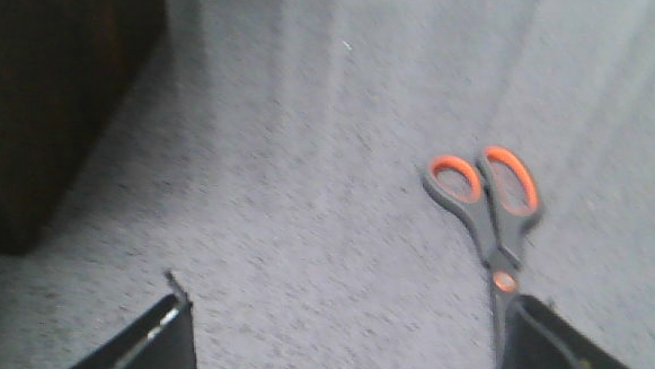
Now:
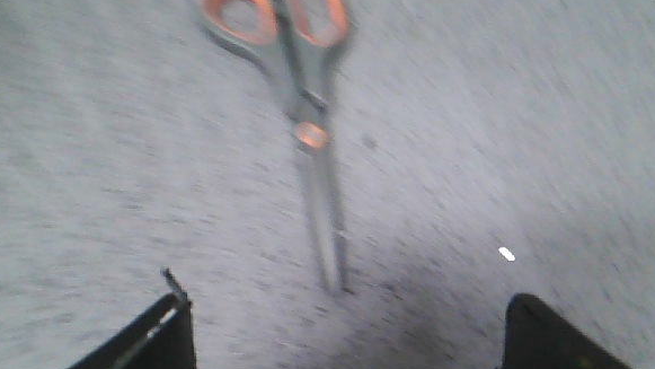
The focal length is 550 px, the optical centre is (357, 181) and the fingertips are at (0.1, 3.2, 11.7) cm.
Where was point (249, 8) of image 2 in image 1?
[462, 177]
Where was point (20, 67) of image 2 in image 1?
[293, 183]
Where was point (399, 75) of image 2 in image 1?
[580, 255]
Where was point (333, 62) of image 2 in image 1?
[524, 232]
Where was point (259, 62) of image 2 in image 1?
[466, 217]
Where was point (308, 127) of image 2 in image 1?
[502, 275]
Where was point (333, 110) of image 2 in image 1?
[522, 269]
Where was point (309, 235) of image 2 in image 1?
[491, 363]
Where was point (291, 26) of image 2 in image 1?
[494, 197]
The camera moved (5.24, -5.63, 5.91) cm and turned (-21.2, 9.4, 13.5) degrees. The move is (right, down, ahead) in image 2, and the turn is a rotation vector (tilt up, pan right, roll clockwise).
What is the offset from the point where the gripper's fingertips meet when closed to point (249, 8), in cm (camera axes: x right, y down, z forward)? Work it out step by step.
Match in image 1: (462, 177)
Lens distortion: small
Without the rotation = (462, 177) rotated by (21.2, -9.4, -13.5) degrees = (346, -49)
Shift in x = 346 - 249 = 97 px
Pixels from centre = 346 - 357 = -11 px
Depth = (focal length · move right - pixels from centre · move ahead) / shift = (550 · 5.24 - (-11) · 5.91) / 97 = (2882 - (-65.01)) / 97 = 2947.01 / 97 = 30.4 cm
Right of the camera = (x - centre x) · depth / focal length = (249 - 357) · 30.4 / 550 = -6.0 cm
Down from the camera = (y - centre y) · depth / focal length = (8 - 181) · 30.4 / 550 = -9.6 cm
From the fingertips = (right, down, depth) - fingertips = (-6.0, -9.6, 30.4) - (0.1, 3.2, 11.7) = (-6.1, -12.8, 18.7) cm
Between the fingers? no
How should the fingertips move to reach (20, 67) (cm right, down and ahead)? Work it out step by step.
Match in image 1: (293, 183)
Lens distortion: small
Without the rotation = (293, 183) rotated by (21.2, -9.4, -13.5) degrees = (168, -4)
Shift in x = 168 - 20 = 148 px
Pixels from centre = 168 - 357 = -189 px
Depth = (focal length · move right - pixels from centre · move ahead) / shift = (550 · 5.24 - (-189) · 5.91) / 148 = (2882 - (-1116.99)) / 148 = 3998.99 / 148 = 27.0 cm
Right of the camera ≈ -16.3 cm
Down from the camera ≈ -5.5 cm
From the fingertips = (right, down, depth) - fingertips = (-16.3, -5.5, 27.0) - (0.1, 3.2, 11.7) = (-16.4, -8.7, 15.3) cm
Between the fingers? no
